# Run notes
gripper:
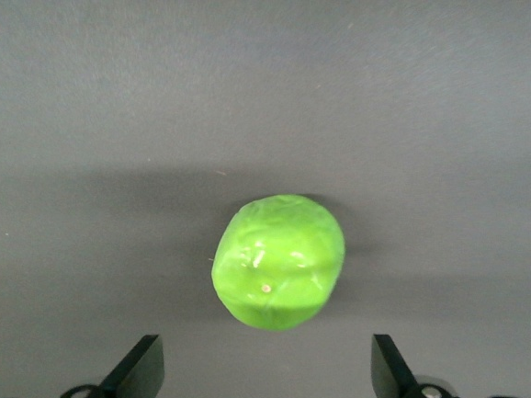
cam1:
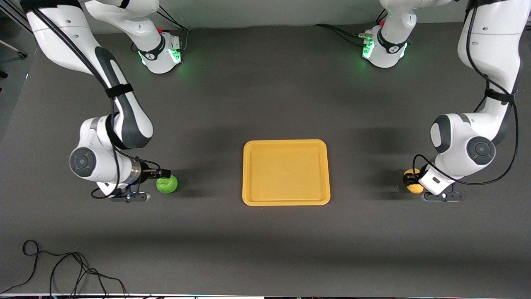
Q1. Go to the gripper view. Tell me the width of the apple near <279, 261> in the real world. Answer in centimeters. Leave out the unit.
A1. 6.6

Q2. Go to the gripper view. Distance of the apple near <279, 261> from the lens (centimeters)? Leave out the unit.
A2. 16.9

